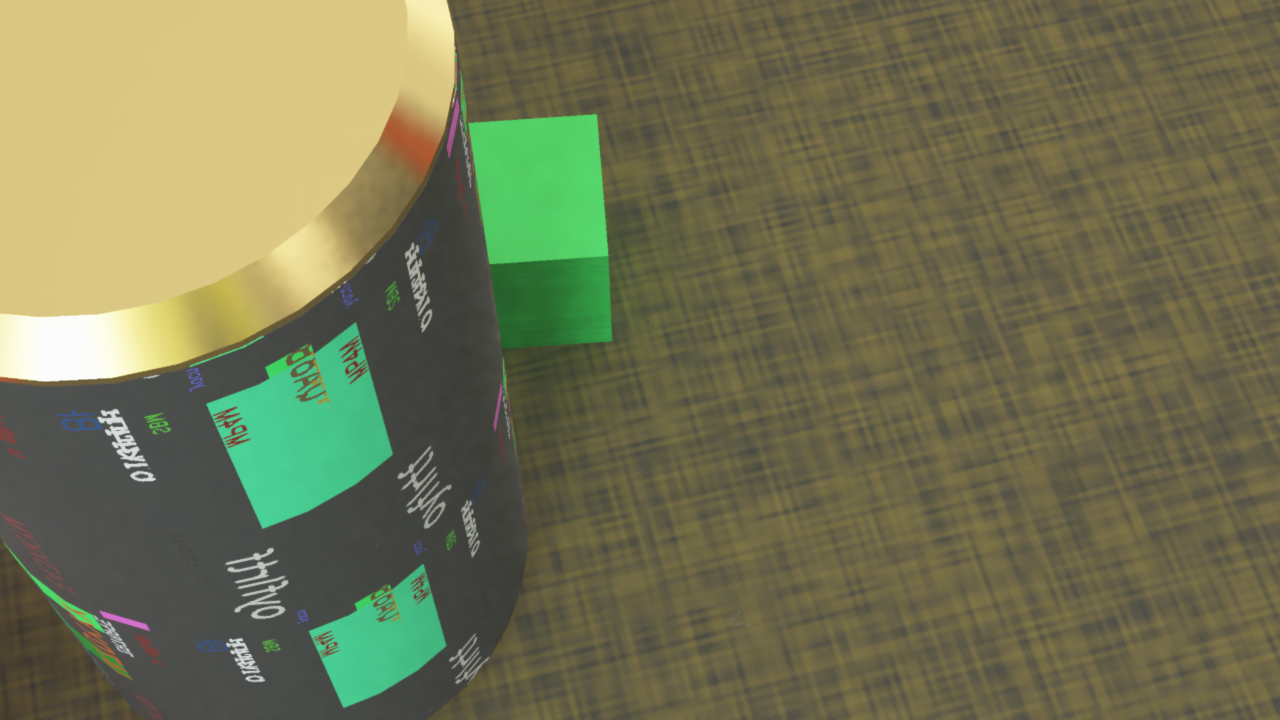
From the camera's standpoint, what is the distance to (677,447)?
293 millimetres

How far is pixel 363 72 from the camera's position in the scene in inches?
6.93

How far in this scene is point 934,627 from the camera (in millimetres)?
278

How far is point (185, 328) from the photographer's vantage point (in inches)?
6.51

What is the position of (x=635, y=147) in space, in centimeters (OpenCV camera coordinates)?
(-0.1, -3.6, 32.0)

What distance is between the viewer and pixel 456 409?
21.1 cm

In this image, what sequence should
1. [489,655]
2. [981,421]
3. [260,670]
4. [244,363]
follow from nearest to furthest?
[244,363] < [260,670] < [489,655] < [981,421]

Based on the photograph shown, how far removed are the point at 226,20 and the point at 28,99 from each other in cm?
1.9

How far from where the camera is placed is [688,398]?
29.7 cm

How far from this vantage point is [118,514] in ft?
0.623

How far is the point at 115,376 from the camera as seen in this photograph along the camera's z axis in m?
0.165

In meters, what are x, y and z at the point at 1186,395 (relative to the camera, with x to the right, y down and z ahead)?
(0.085, 0.006, 0.296)

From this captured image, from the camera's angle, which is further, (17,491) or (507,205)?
(507,205)

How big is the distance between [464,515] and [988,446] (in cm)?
9.7

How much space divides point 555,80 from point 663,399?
0.064 metres

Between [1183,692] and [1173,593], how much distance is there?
0.050 ft

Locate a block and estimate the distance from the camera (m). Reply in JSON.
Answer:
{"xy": [545, 229], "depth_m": 0.282}
